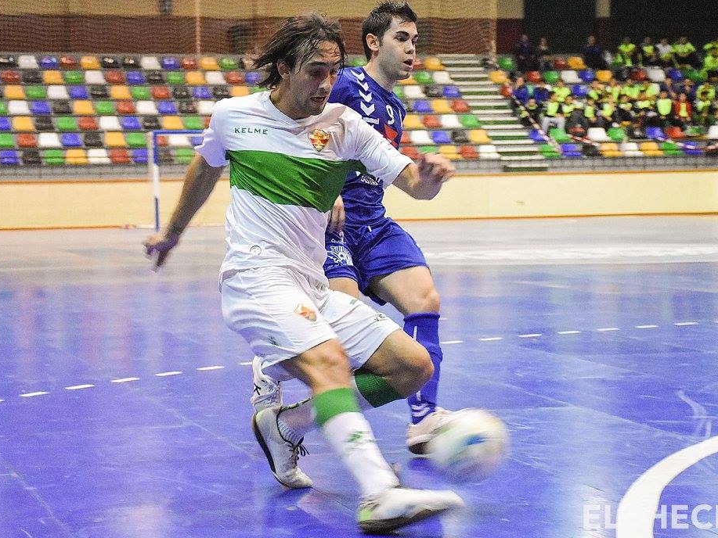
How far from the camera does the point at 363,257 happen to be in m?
5.36

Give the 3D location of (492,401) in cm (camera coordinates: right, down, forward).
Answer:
(73, 73, 603)

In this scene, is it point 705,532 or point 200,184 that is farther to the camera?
point 200,184

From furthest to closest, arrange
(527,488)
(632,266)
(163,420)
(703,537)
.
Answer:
1. (632,266)
2. (163,420)
3. (527,488)
4. (703,537)

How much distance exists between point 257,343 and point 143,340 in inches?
186

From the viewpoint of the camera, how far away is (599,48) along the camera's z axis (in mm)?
35260

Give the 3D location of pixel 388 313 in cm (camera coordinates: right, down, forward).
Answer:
(28, 42, 1034)

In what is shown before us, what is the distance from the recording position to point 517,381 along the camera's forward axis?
662 centimetres

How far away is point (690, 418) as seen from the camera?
18.0 feet

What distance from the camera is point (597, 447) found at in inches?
193

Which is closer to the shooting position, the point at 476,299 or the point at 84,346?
the point at 84,346

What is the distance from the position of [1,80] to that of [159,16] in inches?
199

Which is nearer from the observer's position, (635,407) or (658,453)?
(658,453)

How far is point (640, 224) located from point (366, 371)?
71.5ft

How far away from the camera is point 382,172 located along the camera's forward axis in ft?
14.1

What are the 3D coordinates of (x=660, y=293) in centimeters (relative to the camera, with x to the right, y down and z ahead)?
(310, 25, 1128)

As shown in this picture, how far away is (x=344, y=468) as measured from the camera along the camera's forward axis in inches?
187

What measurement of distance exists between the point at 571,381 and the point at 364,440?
9.93 feet

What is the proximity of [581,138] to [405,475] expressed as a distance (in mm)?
26756

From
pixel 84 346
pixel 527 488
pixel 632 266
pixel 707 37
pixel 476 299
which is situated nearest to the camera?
pixel 527 488

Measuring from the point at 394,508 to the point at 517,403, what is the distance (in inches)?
95.6

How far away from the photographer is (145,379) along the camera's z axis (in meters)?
6.86

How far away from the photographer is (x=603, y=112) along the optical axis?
31.2 meters
